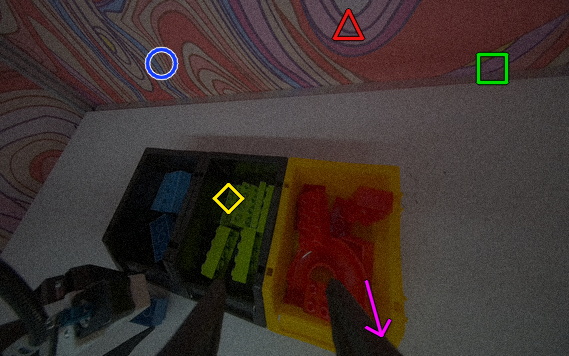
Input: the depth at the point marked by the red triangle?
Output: 12.1 inches or so.
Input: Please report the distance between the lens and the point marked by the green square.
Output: Approximately 12.5 inches.
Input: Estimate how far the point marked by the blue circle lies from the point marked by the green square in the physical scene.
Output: Best guess: 24.2 inches.
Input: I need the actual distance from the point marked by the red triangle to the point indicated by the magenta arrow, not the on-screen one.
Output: It's about 14.6 inches.
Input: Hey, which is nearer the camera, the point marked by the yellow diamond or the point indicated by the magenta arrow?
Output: The point indicated by the magenta arrow.
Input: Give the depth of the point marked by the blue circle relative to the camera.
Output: That's 17.3 inches.
